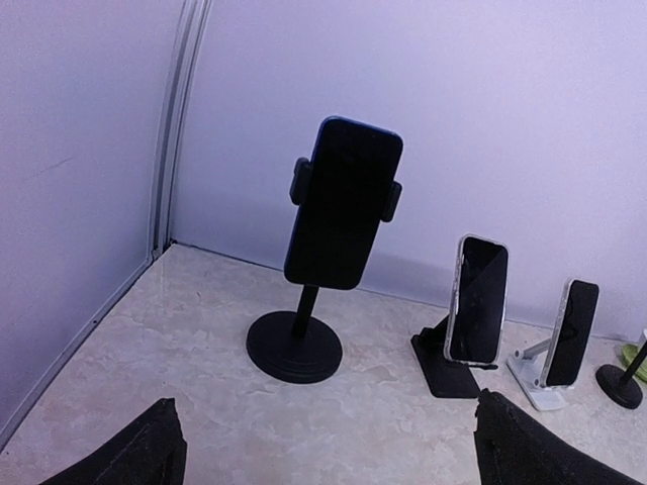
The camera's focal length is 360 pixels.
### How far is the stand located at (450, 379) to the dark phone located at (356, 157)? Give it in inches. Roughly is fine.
~12 in.

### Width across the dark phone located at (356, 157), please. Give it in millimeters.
~66 mm.

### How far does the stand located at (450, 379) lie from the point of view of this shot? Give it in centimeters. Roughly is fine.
~41 cm.

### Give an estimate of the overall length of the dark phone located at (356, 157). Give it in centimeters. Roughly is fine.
~14 cm.

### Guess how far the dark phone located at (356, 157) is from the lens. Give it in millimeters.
~275 mm.

